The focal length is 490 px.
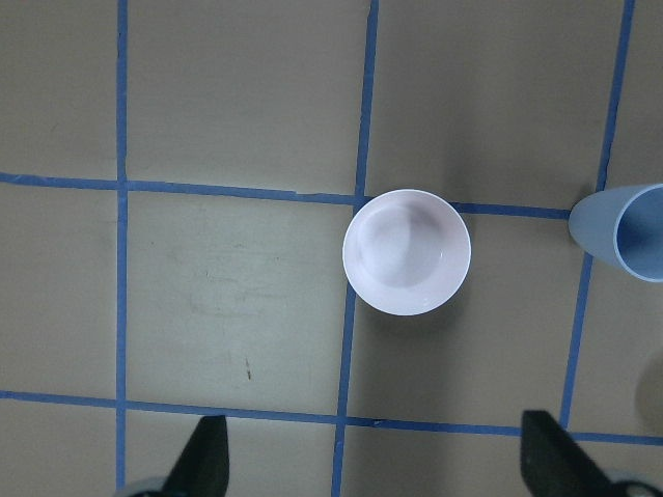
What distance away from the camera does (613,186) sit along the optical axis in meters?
0.470

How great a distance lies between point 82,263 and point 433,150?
0.374 metres

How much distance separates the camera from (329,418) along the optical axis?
522mm

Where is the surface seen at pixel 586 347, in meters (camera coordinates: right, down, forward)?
(0.269, 0.104, 0.506)

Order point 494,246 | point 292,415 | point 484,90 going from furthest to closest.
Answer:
point 292,415, point 494,246, point 484,90

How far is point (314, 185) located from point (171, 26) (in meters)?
0.197

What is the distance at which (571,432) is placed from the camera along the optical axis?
0.527 meters

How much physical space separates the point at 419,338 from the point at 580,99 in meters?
0.281

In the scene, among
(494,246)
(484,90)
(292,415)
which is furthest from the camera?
(292,415)

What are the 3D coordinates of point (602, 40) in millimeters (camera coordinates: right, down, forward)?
(248, -190, 438)

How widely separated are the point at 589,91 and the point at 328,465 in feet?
1.528

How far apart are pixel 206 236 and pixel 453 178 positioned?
25.3cm

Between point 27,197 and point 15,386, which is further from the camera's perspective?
point 15,386

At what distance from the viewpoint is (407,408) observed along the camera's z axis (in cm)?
52.6

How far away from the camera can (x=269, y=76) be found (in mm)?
458

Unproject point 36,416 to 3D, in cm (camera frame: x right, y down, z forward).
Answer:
(-32.5, 18.5, 53.8)

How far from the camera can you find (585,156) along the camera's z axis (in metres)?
0.464

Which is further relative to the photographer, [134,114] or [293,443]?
[293,443]

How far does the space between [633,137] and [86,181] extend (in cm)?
53.5

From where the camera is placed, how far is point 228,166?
0.479 m

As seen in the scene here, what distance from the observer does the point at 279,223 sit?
488 millimetres

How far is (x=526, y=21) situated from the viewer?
1.436ft
